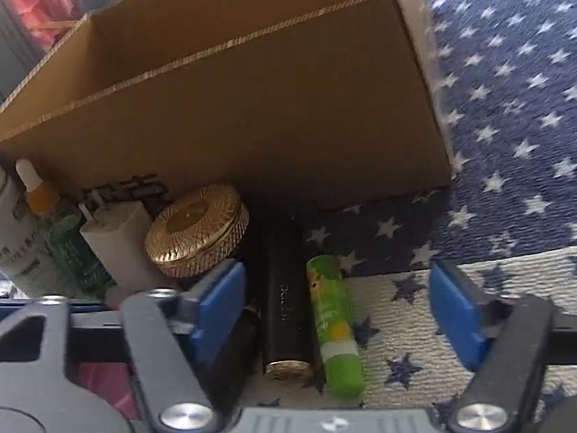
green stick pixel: [332, 320]
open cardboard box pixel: [261, 105]
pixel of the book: not visible
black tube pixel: [285, 299]
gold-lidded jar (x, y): [198, 232]
